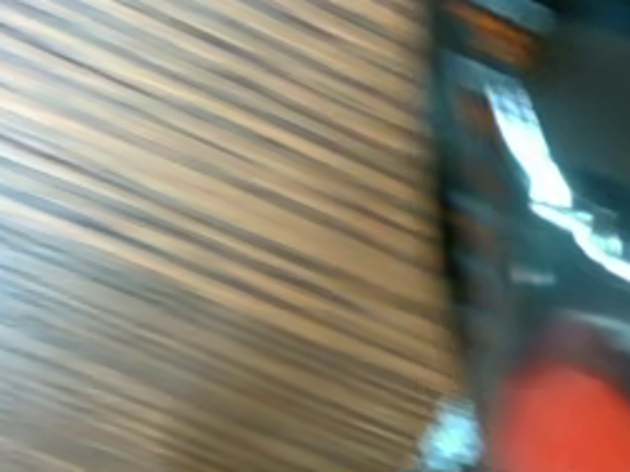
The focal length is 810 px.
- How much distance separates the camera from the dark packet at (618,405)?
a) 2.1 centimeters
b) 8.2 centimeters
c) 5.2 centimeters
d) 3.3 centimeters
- b
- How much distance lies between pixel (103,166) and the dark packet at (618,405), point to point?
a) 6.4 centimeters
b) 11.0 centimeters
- a
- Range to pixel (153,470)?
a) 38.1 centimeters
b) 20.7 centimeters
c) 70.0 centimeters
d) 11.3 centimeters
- d
